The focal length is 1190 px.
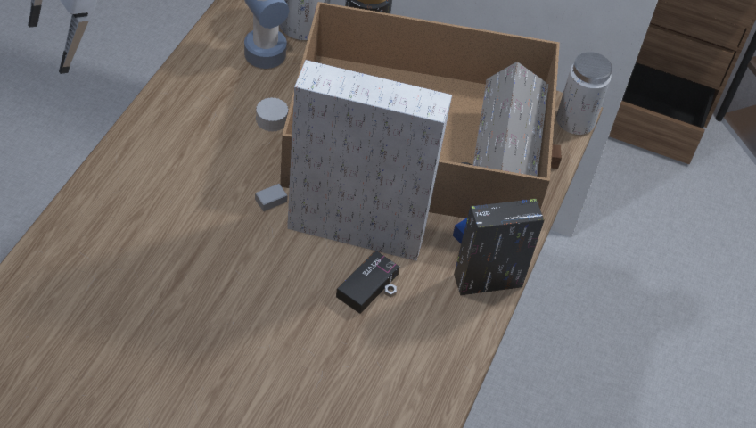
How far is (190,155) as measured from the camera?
1.867 metres

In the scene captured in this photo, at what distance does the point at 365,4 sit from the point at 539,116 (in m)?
0.348

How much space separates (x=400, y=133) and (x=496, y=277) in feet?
0.953

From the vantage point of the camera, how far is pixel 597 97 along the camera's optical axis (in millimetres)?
1898

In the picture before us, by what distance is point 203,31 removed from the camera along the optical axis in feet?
6.699

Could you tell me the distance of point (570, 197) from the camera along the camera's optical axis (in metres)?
2.740

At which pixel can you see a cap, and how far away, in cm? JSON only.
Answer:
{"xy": [271, 114], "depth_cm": 190.2}

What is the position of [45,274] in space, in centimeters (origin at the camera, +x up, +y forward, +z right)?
(-8.7, 170.5, -47.8)

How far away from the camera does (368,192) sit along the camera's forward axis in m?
1.682

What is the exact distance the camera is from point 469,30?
1.933m

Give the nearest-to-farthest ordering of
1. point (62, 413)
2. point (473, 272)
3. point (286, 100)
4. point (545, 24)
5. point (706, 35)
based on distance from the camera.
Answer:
point (62, 413)
point (473, 272)
point (286, 100)
point (545, 24)
point (706, 35)

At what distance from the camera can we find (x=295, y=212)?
5.771 feet

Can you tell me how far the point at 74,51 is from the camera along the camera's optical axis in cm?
171.4

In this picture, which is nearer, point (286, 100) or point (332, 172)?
point (332, 172)

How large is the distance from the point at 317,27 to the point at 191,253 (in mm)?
461

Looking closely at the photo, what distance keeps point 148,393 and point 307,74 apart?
0.480 m

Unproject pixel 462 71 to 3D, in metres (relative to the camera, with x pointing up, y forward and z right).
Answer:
(0.241, 2.006, 0.143)

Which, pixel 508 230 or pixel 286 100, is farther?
pixel 286 100
